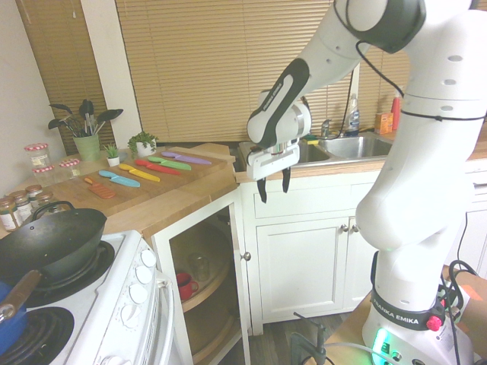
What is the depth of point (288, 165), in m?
0.966
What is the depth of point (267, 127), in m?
0.717
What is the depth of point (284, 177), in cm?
99.1
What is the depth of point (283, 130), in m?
0.748
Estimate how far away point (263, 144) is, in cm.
75.4
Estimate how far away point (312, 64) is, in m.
0.598
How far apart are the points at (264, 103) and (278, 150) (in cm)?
20.8
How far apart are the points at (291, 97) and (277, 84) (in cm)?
4.6
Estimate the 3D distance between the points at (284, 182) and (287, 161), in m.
0.083
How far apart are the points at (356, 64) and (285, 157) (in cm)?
39.5
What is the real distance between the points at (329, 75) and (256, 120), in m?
0.201
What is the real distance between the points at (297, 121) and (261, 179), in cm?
23.2
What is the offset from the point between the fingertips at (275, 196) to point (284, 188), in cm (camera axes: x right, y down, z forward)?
3.4, -2.8, 0.7
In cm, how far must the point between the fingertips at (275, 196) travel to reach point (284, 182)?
5.5
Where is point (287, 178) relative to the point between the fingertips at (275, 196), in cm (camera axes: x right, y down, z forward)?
3.9, -6.1, -0.9
